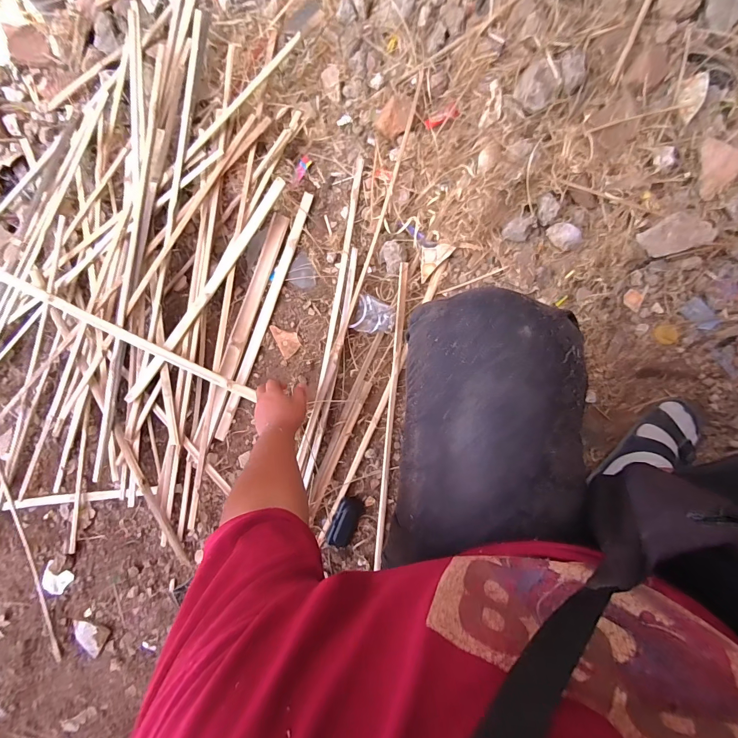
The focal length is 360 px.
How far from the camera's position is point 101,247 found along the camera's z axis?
0.786 m

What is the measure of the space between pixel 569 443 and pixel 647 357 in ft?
1.569

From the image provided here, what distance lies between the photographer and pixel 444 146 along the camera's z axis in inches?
27.16

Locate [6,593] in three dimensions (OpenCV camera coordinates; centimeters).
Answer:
(-91.6, 56.7, 90.7)

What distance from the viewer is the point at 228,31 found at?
2.459ft

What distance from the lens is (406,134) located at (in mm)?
700

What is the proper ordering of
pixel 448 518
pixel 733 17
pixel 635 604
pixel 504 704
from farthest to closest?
pixel 733 17
pixel 448 518
pixel 635 604
pixel 504 704

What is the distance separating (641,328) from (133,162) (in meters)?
1.052

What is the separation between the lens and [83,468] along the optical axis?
33.83 inches

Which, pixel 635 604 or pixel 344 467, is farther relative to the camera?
pixel 344 467

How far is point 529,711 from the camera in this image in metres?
0.176

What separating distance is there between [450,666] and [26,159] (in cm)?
120.2

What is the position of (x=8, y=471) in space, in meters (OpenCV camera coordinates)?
(-0.870, 0.246, 0.866)

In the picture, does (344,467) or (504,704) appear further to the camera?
(344,467)

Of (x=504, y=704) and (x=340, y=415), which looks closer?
(x=504, y=704)

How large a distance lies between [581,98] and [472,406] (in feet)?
2.261

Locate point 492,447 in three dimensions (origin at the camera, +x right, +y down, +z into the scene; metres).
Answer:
(0.112, 0.072, 0.327)

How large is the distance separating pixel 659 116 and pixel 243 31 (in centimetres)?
82.1

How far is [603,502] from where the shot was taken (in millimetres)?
336

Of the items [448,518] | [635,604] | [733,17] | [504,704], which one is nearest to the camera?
[504,704]

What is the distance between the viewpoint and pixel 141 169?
0.730 meters

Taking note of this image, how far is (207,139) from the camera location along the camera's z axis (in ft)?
2.418

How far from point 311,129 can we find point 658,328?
790 mm
